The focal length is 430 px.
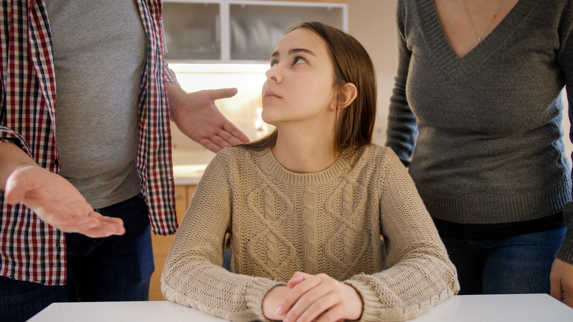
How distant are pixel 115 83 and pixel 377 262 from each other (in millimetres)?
732

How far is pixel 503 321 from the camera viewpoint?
2.28ft

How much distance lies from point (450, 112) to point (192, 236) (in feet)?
2.20

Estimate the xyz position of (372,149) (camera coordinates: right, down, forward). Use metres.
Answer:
(0.22, -0.03, 1.10)

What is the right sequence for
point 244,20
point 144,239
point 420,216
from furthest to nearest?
1. point 244,20
2. point 144,239
3. point 420,216

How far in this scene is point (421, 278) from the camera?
78cm

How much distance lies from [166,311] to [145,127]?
47cm

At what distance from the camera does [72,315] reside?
2.33 ft

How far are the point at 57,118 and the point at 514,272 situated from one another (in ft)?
3.55

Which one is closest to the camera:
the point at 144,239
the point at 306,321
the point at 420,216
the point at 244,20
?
the point at 306,321

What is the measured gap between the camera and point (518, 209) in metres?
1.02

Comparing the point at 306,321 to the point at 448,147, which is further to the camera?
the point at 448,147

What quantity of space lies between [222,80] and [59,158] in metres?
2.04

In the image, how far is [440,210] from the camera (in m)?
1.12

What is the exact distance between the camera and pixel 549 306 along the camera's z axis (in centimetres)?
75

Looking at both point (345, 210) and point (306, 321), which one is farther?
point (345, 210)

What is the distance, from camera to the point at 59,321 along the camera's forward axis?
2.26ft

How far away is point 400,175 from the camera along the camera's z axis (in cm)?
104

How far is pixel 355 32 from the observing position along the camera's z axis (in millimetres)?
3111

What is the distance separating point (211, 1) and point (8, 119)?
1.90m

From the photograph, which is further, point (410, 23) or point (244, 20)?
point (244, 20)

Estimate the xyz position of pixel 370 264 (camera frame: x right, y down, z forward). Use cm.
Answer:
(20, 24, 101)

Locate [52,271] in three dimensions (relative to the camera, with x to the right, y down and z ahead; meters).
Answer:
(-0.49, 0.23, 0.91)
